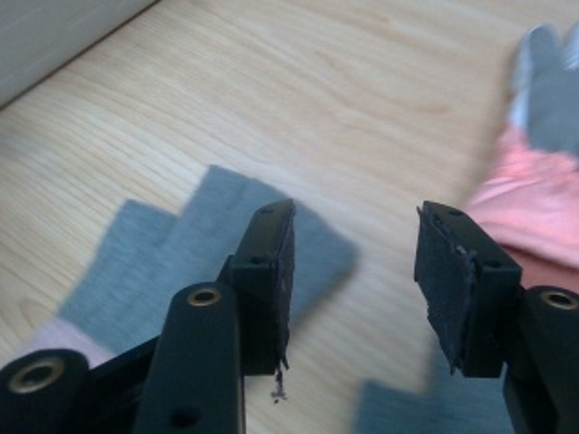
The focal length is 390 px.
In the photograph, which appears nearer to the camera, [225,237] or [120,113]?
[225,237]

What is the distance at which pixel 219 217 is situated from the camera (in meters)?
0.199

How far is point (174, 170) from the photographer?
228 millimetres

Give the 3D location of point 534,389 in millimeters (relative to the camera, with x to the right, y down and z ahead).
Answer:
(40, 28, 61)

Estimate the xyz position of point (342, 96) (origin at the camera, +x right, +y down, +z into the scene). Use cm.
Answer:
(3.4, -7.7, 24.8)

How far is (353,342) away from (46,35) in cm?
26.2

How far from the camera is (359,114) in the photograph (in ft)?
0.785

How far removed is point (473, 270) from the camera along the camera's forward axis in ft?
0.237

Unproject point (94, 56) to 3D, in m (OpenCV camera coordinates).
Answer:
(-0.134, -0.111, 0.282)

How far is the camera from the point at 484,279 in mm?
70

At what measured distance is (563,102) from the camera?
0.622 feet

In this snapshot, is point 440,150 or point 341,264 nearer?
point 341,264

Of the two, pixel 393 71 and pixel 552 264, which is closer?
pixel 552 264

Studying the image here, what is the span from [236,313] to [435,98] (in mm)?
221

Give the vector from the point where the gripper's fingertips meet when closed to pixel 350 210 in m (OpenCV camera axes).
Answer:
(0.015, -0.010, 0.095)

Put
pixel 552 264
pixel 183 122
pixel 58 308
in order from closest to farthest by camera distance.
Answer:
pixel 552 264 → pixel 58 308 → pixel 183 122

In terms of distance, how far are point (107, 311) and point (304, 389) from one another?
3.64 inches

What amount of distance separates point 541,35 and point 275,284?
25.9 centimetres

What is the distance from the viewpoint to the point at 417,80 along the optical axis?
251mm

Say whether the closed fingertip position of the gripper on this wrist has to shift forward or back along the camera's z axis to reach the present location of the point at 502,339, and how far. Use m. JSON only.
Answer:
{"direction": "back", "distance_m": 0.039}

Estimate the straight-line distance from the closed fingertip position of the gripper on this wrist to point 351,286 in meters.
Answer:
0.080

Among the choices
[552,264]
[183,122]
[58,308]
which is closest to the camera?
[552,264]

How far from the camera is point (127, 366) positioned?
6.6 centimetres

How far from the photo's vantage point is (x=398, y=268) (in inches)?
7.42

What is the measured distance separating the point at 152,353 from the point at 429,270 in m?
0.063

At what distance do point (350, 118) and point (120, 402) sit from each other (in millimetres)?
206

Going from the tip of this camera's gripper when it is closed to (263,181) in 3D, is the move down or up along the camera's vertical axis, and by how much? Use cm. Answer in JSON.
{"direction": "up", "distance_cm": 2.6}
